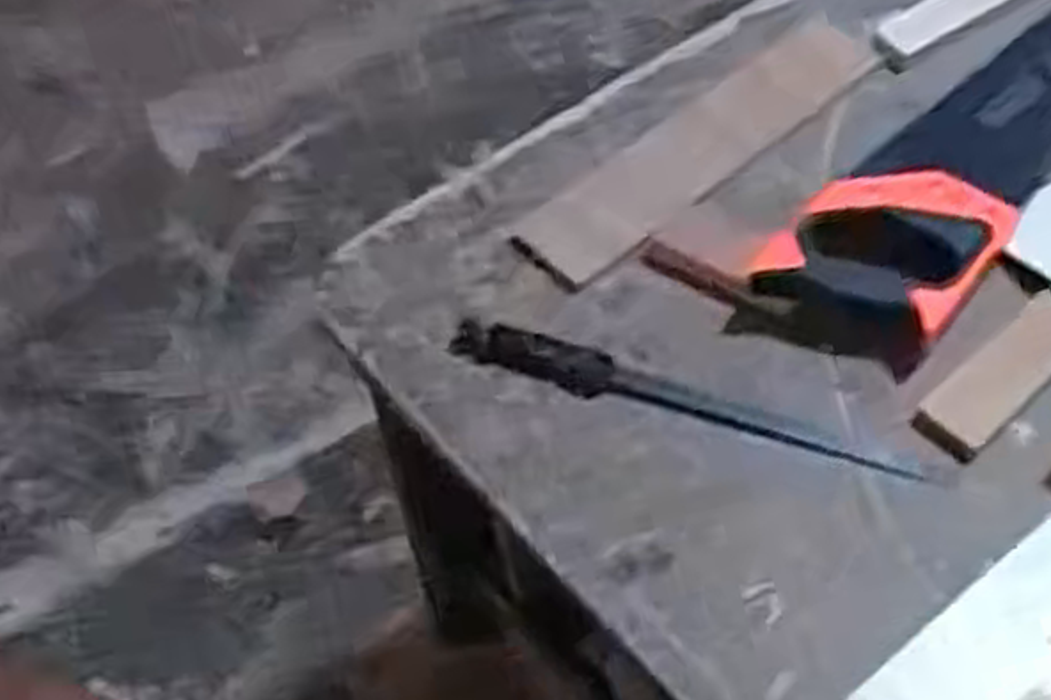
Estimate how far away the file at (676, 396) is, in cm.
80.8
